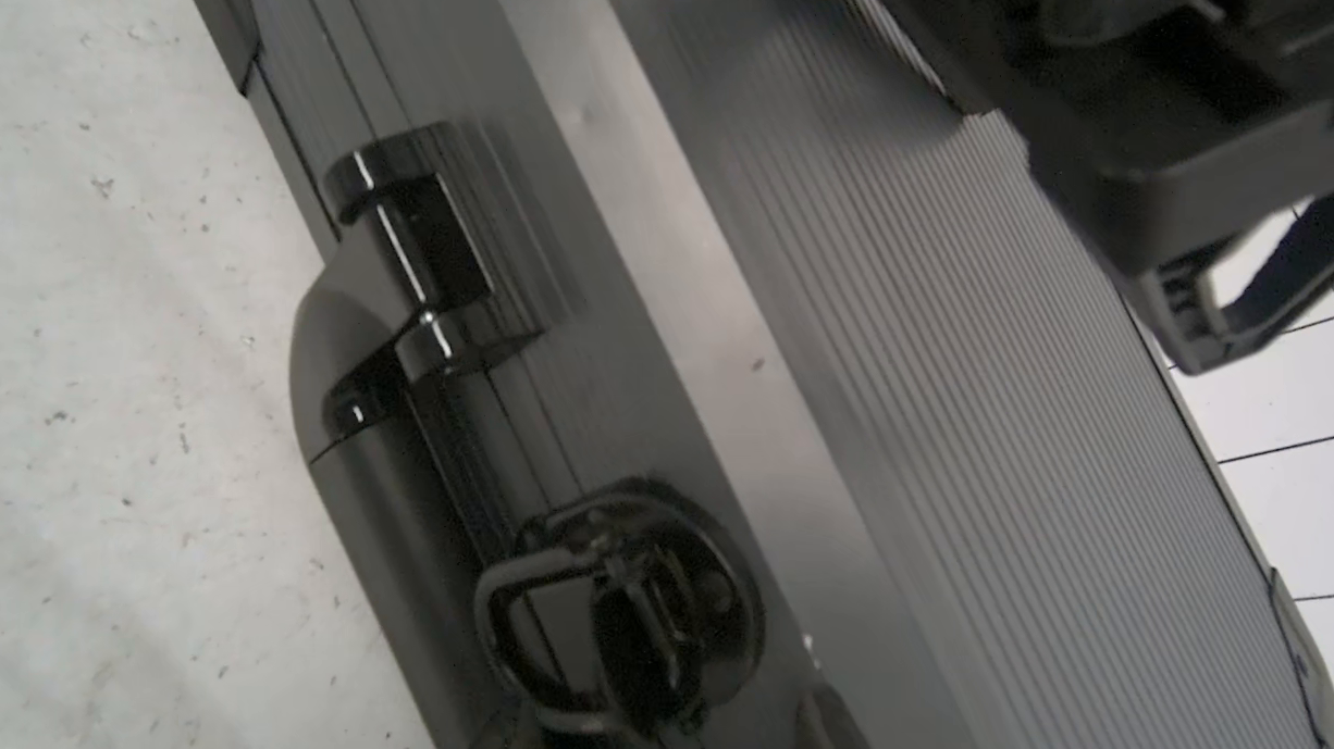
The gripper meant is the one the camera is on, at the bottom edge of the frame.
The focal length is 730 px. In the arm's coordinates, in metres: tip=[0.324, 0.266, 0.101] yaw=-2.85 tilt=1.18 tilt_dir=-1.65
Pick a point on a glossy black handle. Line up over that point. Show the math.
Glossy black handle: at (347, 388)
Spot straight below the gripper: (660, 743)
Error right in the image ≈ -0.041 m
Error up in the image ≈ 0.052 m
Image right, in the arm's axes = (cos(yaw), sin(yaw)) = (cos(-2.85), sin(-2.85)) = (-0.958, -0.287)
Image up, in the arm's axes = (-sin(yaw), cos(yaw)) = (0.287, -0.958)
Move = error right × image right + error up × image up = -0.041 × (-0.958, -0.287) + 0.052 × (0.287, -0.958) = (0.054, -0.038) m
Target = tip + move = (0.324, 0.266) + (0.054, -0.038) = (0.378, 0.228) m
Distance to move = √(0.054² + (-0.038)²) = 0.066 m
Lined up before moving (within 0.02 m)? 0.066 ≥ 0.02, so no
